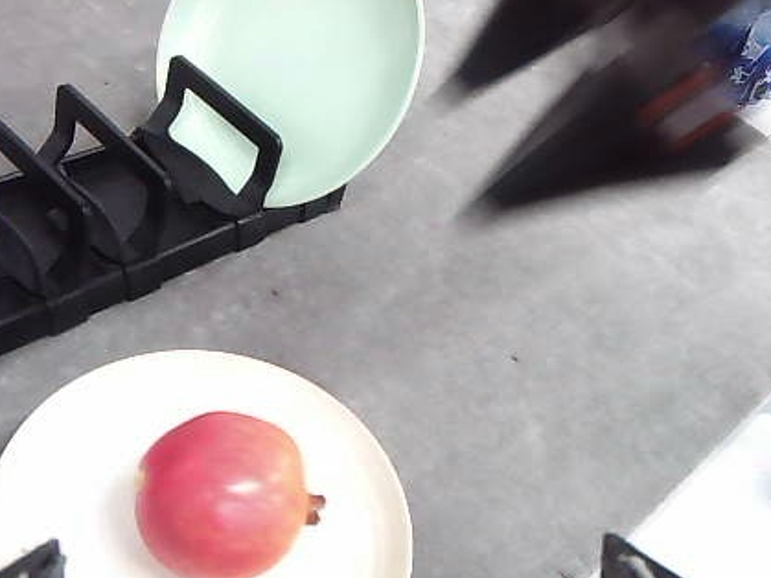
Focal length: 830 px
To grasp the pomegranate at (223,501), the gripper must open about 79 mm.
